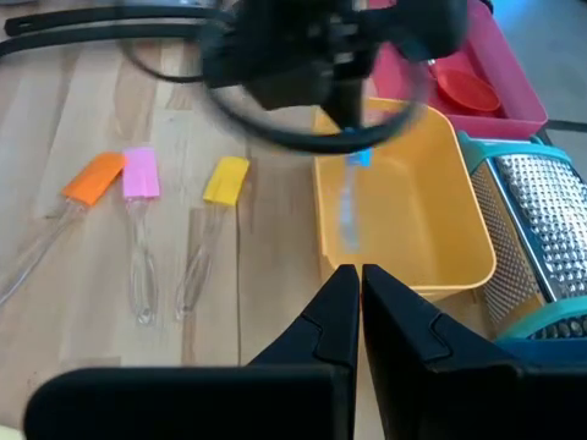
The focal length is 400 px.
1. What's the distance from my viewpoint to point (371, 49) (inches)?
10.1 in
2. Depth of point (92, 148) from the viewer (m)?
0.412 m
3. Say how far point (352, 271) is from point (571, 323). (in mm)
327 mm
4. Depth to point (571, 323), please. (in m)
0.323 m
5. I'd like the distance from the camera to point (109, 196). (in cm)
38.7 cm
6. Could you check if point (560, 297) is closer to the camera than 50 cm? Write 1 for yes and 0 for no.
1
